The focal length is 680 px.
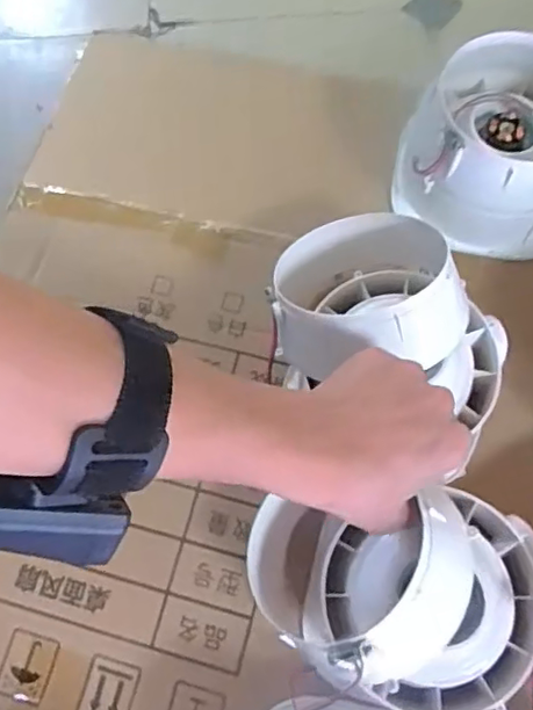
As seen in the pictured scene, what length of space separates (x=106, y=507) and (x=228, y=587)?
0.216 meters

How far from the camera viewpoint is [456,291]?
426mm

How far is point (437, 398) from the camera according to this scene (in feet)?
1.155

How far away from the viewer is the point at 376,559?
41.5 centimetres

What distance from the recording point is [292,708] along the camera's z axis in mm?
430

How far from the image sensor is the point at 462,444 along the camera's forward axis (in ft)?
1.184

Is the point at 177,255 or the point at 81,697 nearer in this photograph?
the point at 81,697

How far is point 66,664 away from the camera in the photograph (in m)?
0.445

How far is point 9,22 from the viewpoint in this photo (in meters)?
1.146

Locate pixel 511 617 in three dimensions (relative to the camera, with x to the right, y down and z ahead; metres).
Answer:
(0.142, 0.153, 0.406)

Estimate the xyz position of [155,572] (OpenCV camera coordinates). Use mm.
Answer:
(-74, 145, 459)

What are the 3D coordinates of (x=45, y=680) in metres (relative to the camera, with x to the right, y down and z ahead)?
(-0.141, 0.208, 0.442)

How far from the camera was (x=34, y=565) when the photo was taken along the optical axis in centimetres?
46.4

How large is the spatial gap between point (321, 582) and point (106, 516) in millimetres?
193

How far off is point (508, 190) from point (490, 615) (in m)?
0.270

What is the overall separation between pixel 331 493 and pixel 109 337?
136 mm

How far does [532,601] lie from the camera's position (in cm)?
41.0

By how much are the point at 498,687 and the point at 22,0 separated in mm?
1218

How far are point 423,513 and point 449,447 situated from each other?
0.043m

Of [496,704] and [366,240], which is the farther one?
[366,240]

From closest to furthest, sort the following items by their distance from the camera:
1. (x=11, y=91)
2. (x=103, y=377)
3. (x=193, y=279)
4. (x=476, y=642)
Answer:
1. (x=103, y=377)
2. (x=476, y=642)
3. (x=193, y=279)
4. (x=11, y=91)

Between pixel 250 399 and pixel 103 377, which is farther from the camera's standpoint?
pixel 250 399

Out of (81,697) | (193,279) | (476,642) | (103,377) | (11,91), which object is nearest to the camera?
(103,377)
